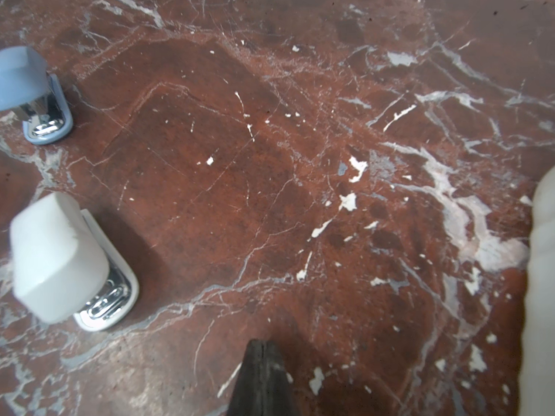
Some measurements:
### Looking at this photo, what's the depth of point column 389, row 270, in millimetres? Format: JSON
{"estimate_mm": 125}

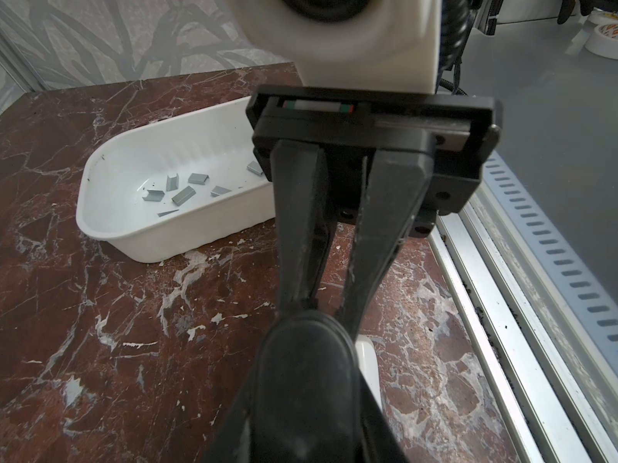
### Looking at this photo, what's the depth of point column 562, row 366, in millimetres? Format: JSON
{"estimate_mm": 205}

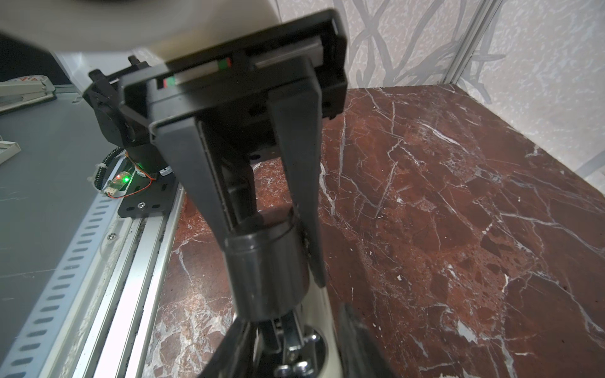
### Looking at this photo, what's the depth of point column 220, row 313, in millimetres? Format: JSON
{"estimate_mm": 238}

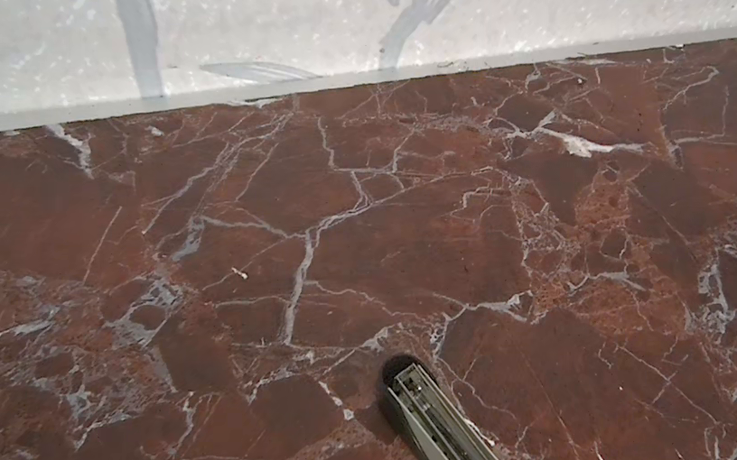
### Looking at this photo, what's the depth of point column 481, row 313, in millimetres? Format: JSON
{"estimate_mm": 383}

